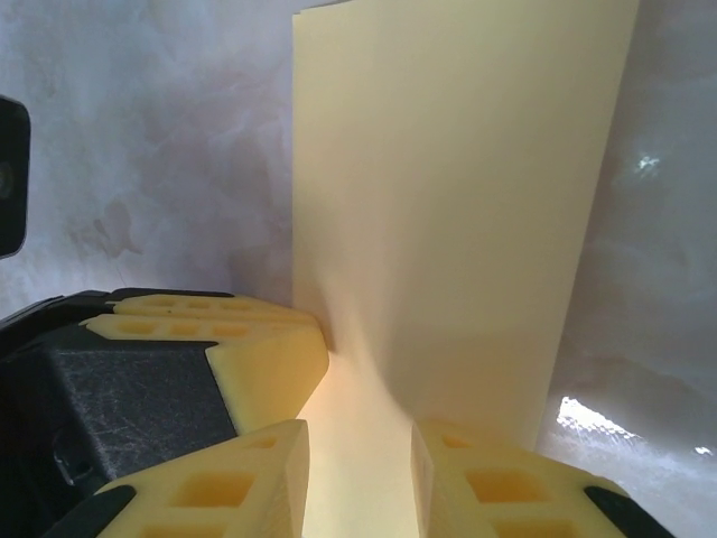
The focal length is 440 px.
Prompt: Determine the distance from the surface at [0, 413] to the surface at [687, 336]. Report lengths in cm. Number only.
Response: 14

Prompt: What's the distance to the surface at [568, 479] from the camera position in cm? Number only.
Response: 6

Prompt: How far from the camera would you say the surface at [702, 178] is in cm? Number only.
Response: 8

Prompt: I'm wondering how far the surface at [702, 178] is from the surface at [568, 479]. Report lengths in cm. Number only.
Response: 6

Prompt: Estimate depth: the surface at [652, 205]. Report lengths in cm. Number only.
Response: 8

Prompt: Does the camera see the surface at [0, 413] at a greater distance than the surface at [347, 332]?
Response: nope

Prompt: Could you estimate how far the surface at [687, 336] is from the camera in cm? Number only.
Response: 8

